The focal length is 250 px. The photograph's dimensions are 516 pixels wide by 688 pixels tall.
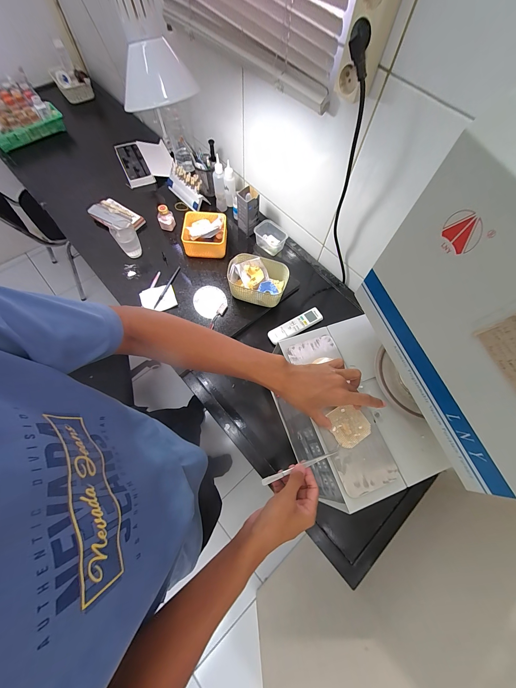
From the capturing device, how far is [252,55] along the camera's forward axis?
0.634 meters

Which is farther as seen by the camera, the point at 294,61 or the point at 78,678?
the point at 294,61

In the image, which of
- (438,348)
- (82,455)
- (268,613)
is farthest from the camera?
(268,613)

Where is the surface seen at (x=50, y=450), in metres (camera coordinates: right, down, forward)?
(-0.183, 0.096, 0.218)

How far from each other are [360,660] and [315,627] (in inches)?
7.57

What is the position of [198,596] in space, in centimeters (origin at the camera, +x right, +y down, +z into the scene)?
(-7.4, 32.0, 29.5)

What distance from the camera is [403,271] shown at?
29.8cm

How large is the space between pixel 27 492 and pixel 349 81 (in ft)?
2.524

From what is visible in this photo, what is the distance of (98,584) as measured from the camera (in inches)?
8.25

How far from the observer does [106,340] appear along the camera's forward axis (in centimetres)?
30.2

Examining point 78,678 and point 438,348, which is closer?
point 78,678

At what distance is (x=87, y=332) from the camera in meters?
0.283

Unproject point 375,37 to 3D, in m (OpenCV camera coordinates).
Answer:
(0.195, -0.495, 0.426)

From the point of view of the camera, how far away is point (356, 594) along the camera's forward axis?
633mm

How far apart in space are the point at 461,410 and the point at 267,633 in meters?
1.026

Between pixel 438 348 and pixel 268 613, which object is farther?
pixel 268 613

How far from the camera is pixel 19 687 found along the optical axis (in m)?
0.140

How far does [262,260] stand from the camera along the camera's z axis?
758 millimetres

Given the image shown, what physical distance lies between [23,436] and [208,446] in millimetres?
1182

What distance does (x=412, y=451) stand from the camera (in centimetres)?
42.5

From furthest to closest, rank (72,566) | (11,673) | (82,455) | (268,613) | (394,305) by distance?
(268,613) > (394,305) > (82,455) > (72,566) > (11,673)

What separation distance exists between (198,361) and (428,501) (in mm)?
919

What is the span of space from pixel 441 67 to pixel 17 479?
0.753 m
